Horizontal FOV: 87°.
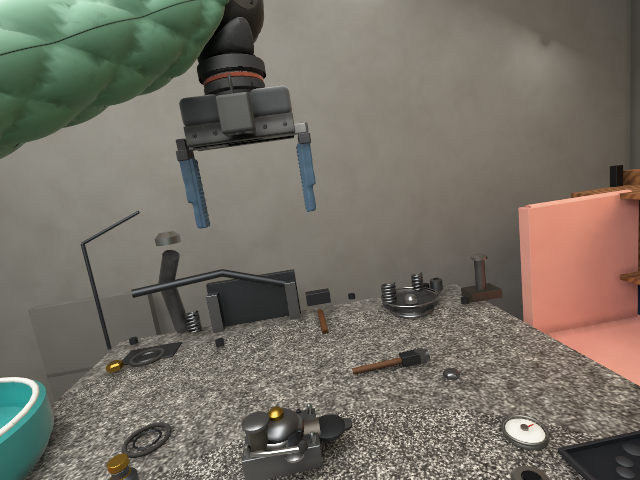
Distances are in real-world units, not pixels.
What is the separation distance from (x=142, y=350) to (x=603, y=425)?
1.578m

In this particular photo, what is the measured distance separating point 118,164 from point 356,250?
56.35 inches

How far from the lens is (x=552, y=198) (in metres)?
2.160

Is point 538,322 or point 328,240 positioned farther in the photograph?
point 328,240

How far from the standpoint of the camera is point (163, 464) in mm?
820

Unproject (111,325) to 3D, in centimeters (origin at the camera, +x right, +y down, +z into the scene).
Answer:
(-115.1, 47.2, 187.6)

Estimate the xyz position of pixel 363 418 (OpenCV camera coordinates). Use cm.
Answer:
(11.3, 46.2, 87.9)

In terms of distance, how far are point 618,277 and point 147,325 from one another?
2.288m

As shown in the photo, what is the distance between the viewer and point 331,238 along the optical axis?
2052 mm

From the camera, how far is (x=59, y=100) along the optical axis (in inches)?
9.27

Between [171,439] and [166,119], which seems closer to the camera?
[171,439]

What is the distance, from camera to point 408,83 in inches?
77.34

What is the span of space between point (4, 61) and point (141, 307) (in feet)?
6.281

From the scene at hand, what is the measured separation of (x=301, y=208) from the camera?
2007 millimetres

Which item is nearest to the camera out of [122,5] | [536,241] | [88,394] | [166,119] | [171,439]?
[122,5]

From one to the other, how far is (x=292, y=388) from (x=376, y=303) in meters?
0.721

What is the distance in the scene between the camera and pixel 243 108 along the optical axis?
323 mm

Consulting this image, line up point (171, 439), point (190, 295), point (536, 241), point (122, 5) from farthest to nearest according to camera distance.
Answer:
1. point (190, 295)
2. point (536, 241)
3. point (171, 439)
4. point (122, 5)

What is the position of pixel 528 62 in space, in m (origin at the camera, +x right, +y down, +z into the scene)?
(1.238, -1.054, 2.017)

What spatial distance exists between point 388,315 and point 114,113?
5.799ft

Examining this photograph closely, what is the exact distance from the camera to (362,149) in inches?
78.47

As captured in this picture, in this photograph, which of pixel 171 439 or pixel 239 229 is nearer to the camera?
pixel 171 439

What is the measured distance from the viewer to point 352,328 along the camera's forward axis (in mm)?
1420
